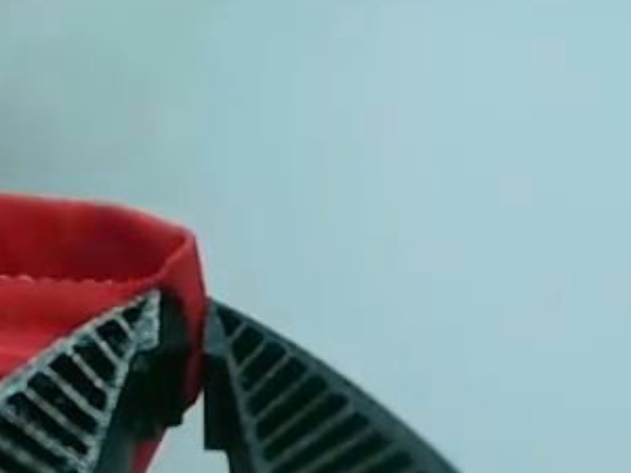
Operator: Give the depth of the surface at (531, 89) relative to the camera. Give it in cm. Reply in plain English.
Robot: Measured from the camera, the surface at (531, 89) is 70.6 cm away.
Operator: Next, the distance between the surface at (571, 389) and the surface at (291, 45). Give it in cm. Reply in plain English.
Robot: distance from the surface at (571, 389) to the surface at (291, 45) is roughly 43.5 cm
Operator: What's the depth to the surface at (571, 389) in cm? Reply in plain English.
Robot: In camera coordinates, the surface at (571, 389) has a depth of 61.1 cm.
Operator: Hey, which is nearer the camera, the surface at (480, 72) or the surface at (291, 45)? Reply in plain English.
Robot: Out of the surface at (480, 72) and the surface at (291, 45), closest to the camera is the surface at (480, 72).
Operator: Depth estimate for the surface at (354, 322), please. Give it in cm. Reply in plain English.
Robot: Seen from the camera, the surface at (354, 322) lies at a depth of 74.1 cm.
